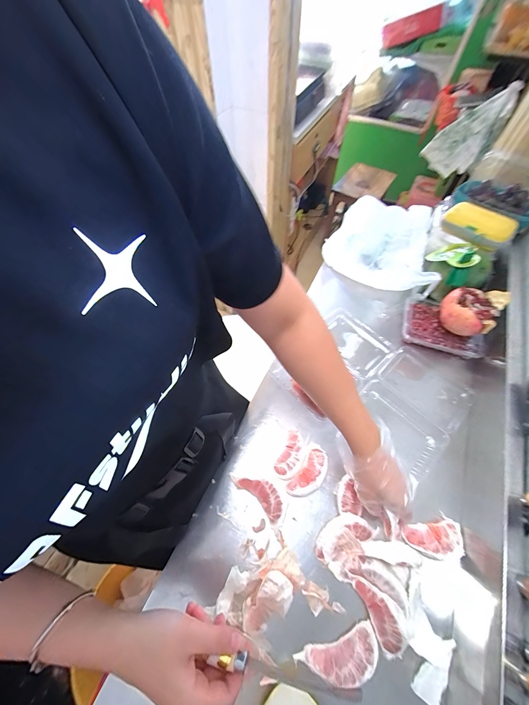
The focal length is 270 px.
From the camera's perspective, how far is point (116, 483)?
0.216 metres

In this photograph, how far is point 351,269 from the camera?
0.739 metres

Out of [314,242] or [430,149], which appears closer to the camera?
[430,149]

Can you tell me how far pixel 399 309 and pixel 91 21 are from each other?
69.5 centimetres

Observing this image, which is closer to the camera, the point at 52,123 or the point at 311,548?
the point at 52,123

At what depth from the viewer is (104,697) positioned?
15.13 inches

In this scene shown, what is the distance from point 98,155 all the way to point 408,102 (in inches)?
92.38

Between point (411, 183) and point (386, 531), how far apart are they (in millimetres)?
2155

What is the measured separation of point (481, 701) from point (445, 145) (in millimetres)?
1824

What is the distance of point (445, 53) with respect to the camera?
1.355m

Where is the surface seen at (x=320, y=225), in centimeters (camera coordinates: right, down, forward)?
(39.5, -90.1, 189.7)

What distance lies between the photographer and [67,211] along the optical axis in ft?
0.438

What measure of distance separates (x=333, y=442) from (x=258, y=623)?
288 millimetres

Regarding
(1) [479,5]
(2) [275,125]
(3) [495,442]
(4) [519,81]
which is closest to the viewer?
(3) [495,442]

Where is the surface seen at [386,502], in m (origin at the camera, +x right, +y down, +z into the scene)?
(0.174, 0.214, 0.383)

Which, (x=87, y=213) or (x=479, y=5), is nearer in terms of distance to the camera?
(x=87, y=213)

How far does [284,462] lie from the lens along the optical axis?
48.6 cm

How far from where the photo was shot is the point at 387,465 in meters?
0.378

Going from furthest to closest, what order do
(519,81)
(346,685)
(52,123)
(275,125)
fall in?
(519,81), (275,125), (346,685), (52,123)

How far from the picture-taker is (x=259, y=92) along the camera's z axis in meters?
0.852

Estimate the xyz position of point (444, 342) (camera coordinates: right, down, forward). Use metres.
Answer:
(0.401, -0.021, 0.597)

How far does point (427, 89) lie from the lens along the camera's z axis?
161.7 cm

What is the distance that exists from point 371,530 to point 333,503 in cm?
6.9
